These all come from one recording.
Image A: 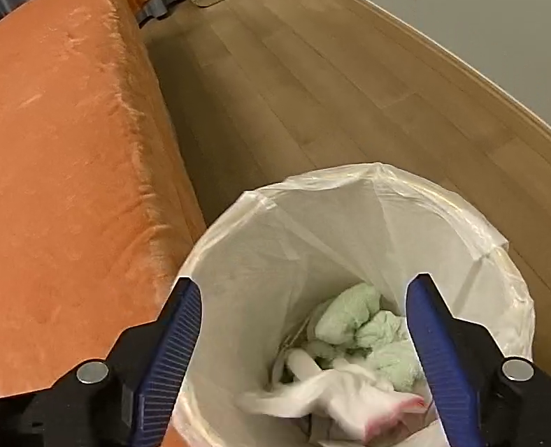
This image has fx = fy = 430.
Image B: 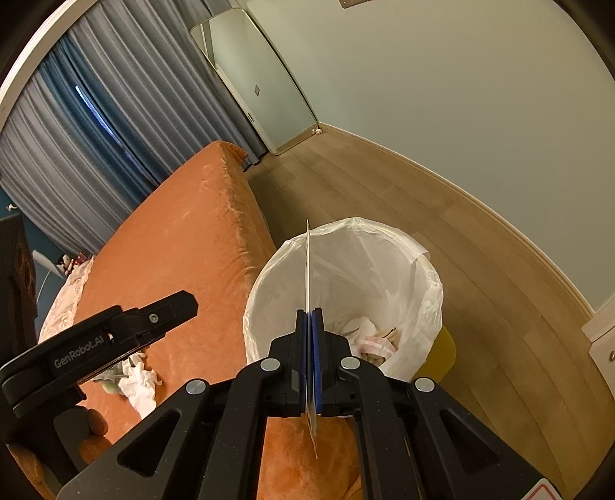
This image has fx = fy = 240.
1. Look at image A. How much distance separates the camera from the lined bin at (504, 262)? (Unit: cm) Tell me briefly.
Looks like 27.1 centimetres.
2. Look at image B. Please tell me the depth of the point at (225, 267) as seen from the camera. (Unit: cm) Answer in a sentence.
That's 46.9 centimetres.
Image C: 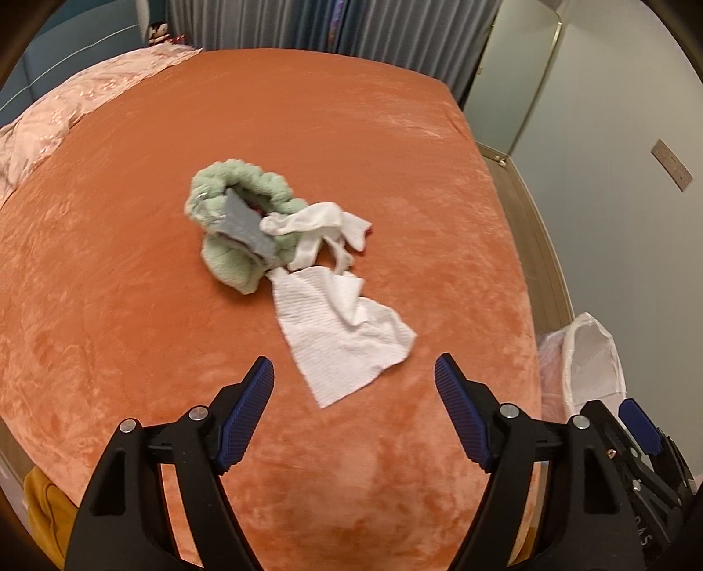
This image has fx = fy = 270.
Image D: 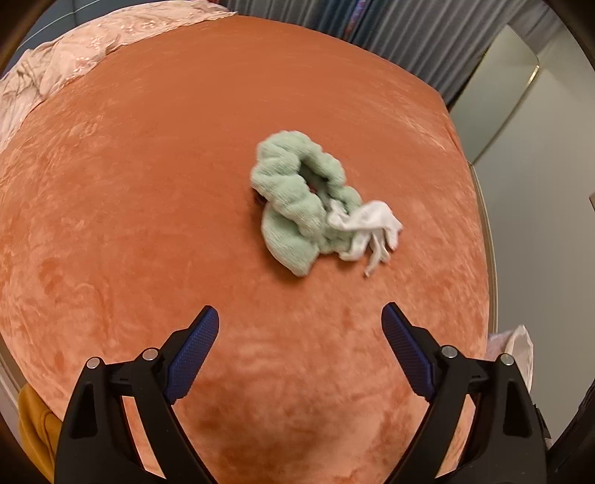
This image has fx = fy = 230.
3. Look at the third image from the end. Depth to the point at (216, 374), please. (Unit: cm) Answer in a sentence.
I'd say 31.8 centimetres.
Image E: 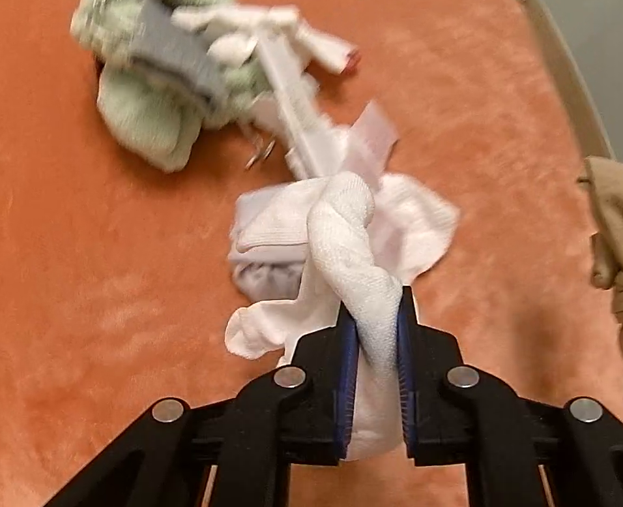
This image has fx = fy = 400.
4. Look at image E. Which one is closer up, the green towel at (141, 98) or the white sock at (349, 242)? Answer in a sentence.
The white sock sits closer.
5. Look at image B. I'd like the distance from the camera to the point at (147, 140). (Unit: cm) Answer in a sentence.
The point at (147, 140) sits about 144.1 centimetres away.
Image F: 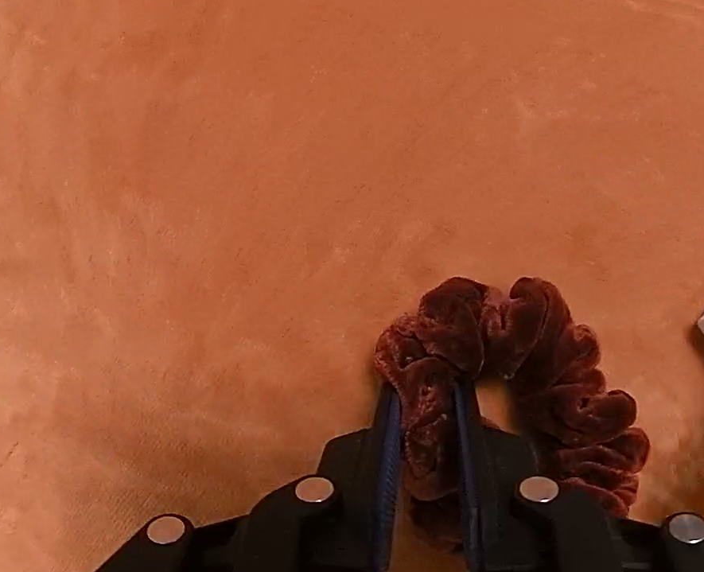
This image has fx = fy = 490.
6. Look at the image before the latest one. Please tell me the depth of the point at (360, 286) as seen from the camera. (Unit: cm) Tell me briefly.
Roughly 11.1 centimetres.
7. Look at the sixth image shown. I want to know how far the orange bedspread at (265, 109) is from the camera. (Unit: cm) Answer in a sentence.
I'd estimate 15.7 centimetres.
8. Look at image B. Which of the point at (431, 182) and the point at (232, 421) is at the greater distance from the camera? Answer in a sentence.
The point at (431, 182) is deeper.
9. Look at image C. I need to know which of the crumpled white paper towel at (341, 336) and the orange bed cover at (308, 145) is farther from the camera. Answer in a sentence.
My answer is the orange bed cover.
